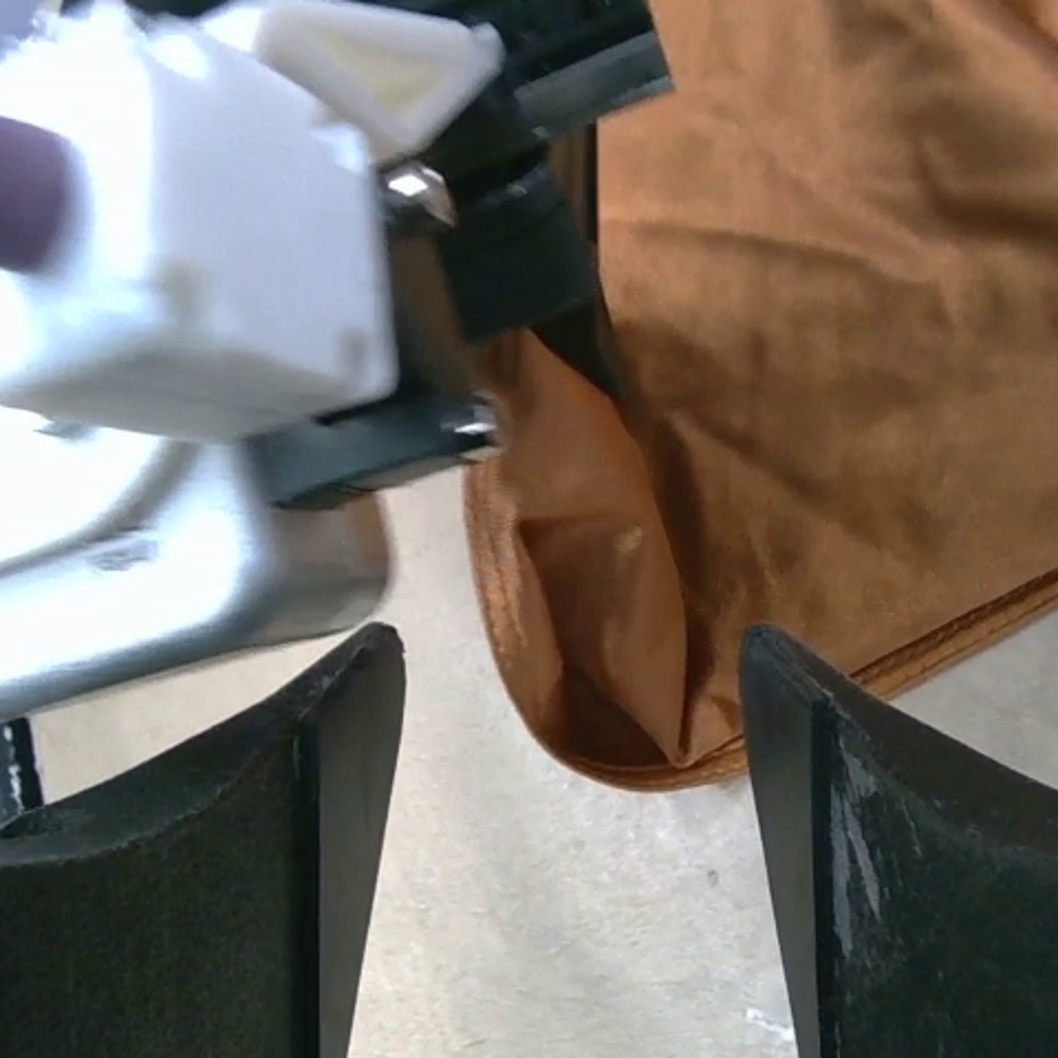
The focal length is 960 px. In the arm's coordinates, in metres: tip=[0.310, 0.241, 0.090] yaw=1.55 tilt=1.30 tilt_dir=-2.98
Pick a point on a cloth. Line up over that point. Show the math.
Cloth: at (1032, 276)
Spot straight below the gripper: (569, 642)
Gap right in the picture ≈ 0.068 m
Gap up in the picture ≈ 0.086 m
Picture right, in the arm's axes = (cos(yaw), sin(yaw)) = (cos(1.55), sin(1.55)) = (0.021, 1.000)
Picture up, in the arm's axes = (-sin(yaw), cos(yaw)) = (-1.000, 0.021)
Move = gap right · picture right + gap up · picture up = 0.068 · (0.021, 1.000) + 0.086 · (-1.000, 0.021) = (-0.085, 0.070) m
Target = tip + move = (0.310, 0.241) + (-0.085, 0.070) = (0.225, 0.311) m
Length of the move = √((-0.085)² + 0.070²) = 0.110 m
Already lined up (within 0.02 m)? 0.110 ≥ 0.02, so no
